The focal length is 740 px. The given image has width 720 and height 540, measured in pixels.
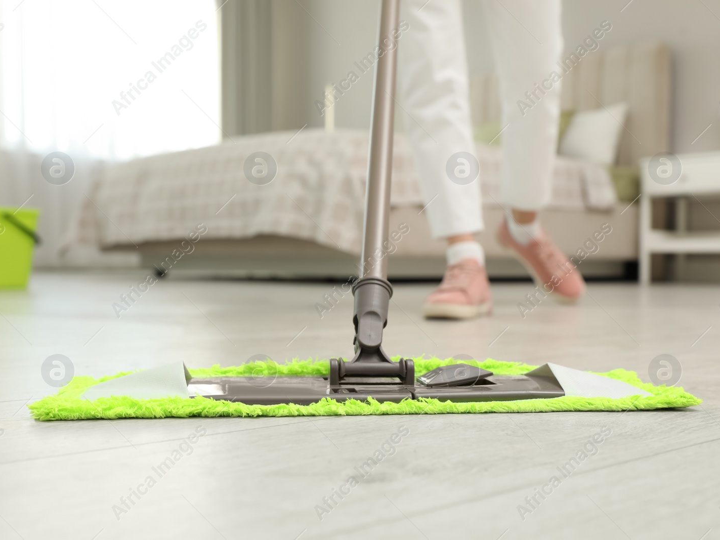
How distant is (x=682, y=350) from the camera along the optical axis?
2.86 ft

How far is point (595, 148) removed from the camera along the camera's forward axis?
3.69 m

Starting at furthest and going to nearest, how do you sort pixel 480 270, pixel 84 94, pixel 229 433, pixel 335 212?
pixel 84 94
pixel 335 212
pixel 480 270
pixel 229 433

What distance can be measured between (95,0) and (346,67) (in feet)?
5.73

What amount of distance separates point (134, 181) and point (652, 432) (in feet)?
10.1

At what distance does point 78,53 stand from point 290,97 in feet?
5.70

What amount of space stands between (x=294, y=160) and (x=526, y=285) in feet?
3.36

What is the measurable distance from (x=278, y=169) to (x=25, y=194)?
7.69ft

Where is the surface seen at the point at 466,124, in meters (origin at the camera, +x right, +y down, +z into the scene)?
(0.19, -0.26, 1.34)

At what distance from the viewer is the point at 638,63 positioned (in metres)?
3.70

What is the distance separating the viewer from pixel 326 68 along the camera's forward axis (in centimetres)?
548

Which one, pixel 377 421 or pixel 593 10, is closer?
pixel 377 421

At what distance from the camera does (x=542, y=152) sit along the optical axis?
1.46 metres

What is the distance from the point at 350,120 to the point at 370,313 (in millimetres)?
4764

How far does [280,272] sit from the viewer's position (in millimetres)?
3130

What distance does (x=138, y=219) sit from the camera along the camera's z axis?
3.17 metres

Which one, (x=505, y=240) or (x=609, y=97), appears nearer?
(x=505, y=240)

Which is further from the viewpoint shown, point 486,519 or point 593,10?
point 593,10

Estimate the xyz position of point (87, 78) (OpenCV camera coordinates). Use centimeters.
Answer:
(-158, -111, 429)

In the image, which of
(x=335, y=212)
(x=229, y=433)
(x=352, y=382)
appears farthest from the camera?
(x=335, y=212)

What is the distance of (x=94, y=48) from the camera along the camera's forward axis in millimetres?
4316

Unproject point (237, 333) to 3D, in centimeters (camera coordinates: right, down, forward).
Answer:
(-17, 9, 103)

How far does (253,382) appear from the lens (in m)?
0.55
